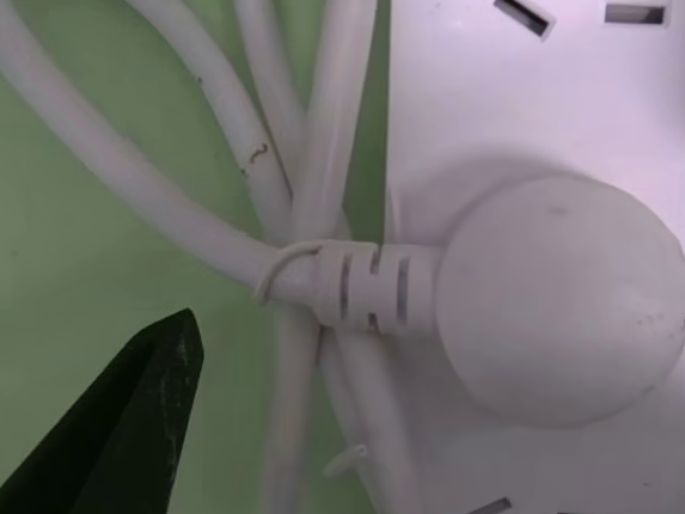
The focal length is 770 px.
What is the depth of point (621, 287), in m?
0.09
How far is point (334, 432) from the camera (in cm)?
14.8
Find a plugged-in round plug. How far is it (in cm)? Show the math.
Pixel: (561, 273)
Opposite edges: (524, 182), (603, 418)
Size in the image = √((603 − 524)² + (418 − 182)²) = 249 px
True size ≈ 3.1 cm
Depth = focal length × true size ÷ size in the image = 770 × 3.1 ÷ 249 = 9.6 cm
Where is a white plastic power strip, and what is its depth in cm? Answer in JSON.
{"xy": [578, 31], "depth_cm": 9.8}
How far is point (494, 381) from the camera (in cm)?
9.6
